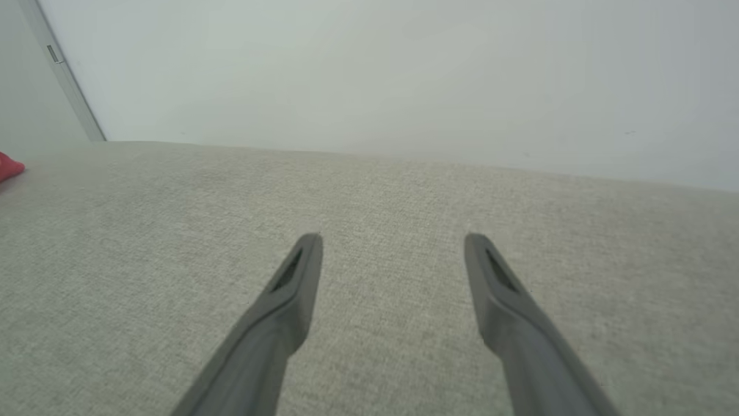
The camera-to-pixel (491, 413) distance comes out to 10.6 cm.
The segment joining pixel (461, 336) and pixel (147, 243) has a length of 19.2 cm.
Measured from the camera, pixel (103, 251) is 21.8 cm away.
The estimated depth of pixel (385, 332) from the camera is 13.9 cm.
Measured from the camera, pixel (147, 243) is 22.0 cm away.
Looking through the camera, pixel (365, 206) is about 23.5 cm away.
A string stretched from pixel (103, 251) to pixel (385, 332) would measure 18.6 cm.
